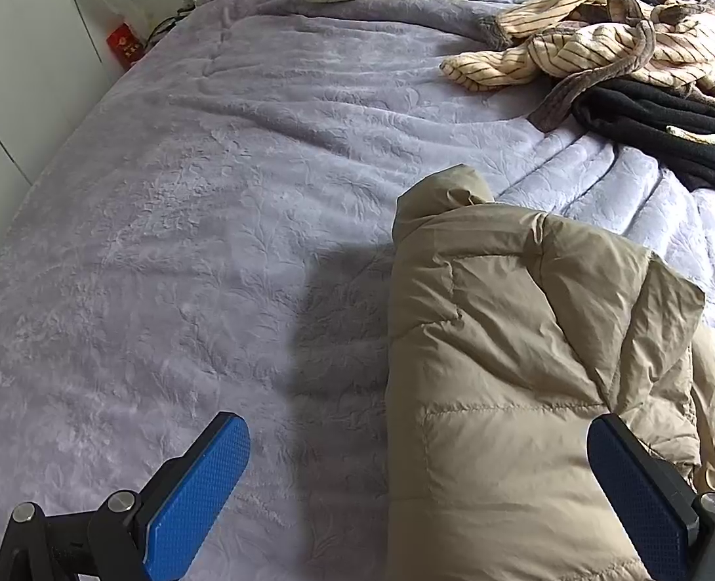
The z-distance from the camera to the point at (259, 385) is 0.434 meters.
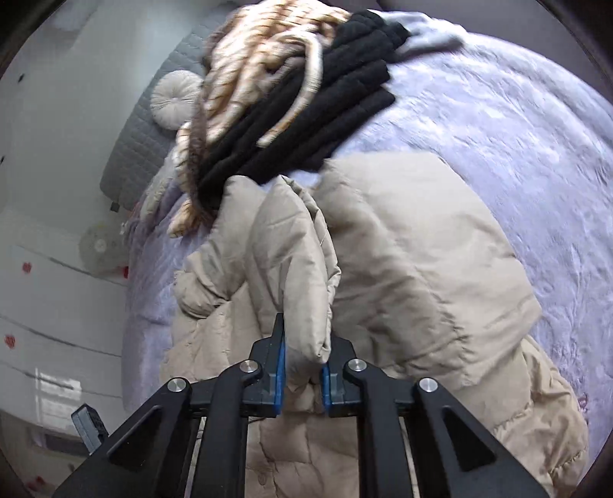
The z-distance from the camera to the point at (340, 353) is 0.088 meters.
